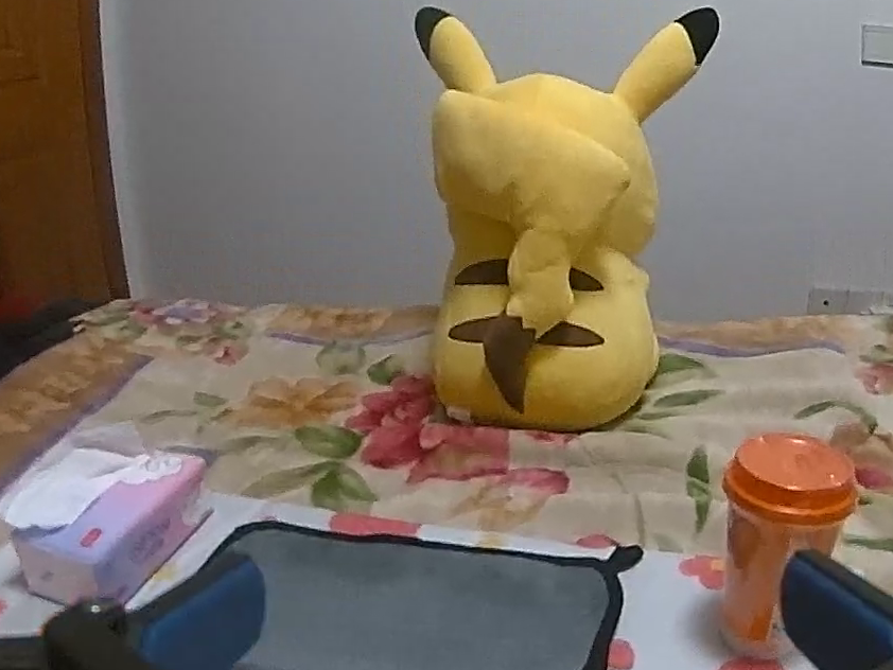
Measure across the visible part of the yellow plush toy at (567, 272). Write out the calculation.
Physical size: about 36.0 cm
Opposite edges: (567, 80), (567, 429)
Size in the image = 429 - 80 = 349 px
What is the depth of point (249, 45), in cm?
172.4
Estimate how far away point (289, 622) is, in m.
0.48
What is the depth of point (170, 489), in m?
0.56
